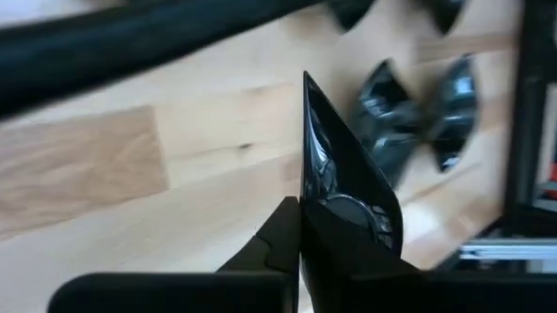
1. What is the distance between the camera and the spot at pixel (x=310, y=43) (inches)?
8 inches
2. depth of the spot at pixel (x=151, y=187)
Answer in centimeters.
16 centimeters
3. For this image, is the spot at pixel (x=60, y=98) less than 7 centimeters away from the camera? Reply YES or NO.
NO
